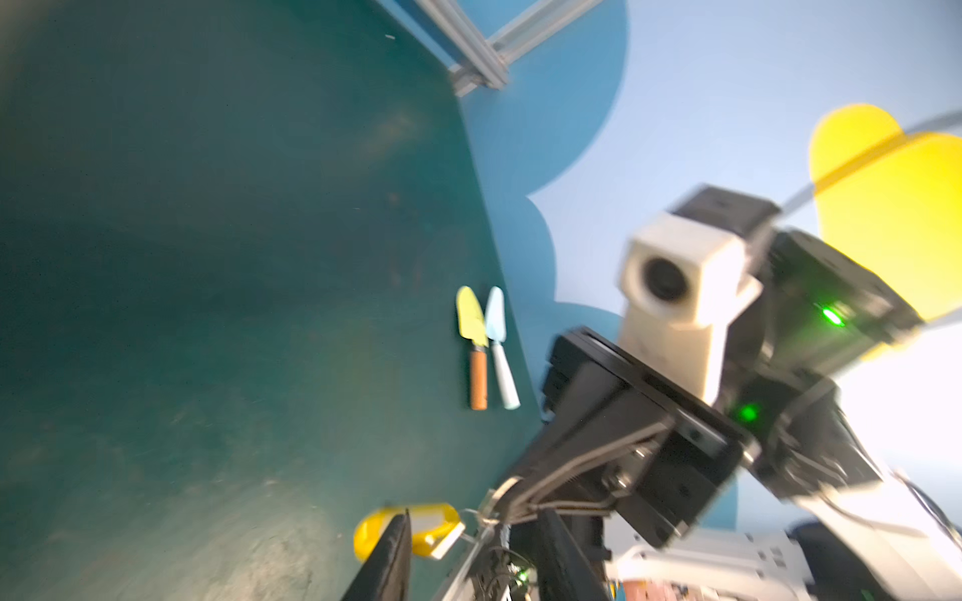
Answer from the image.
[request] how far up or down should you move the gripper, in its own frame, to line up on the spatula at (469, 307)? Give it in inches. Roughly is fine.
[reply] Down by 5 inches
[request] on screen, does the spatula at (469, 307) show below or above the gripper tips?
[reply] Above
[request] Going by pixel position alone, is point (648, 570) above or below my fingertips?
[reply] Below
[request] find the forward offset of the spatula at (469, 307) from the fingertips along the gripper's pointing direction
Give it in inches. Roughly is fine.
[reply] 16 inches
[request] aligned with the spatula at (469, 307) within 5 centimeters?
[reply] No
